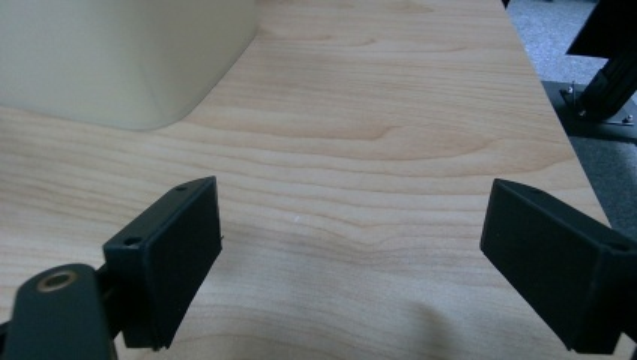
Q1. Which one's further back, pixel <370, 143> or pixel <636, 206>?
A1. pixel <636, 206>

Q2. Which one's further back, pixel <256, 327> or pixel <75, 53>?
A2. pixel <75, 53>

Q3. Which one's further back, the bin near <111, 53> or pixel <437, 101>?
A3. pixel <437, 101>

Q4. Which one's further back, pixel <437, 261> or pixel <328, 132>?
A4. pixel <328, 132>

Q5. Pixel <437, 101> from the bin near <111, 53>, distance (millimetres)? Digits only.
A5. 170

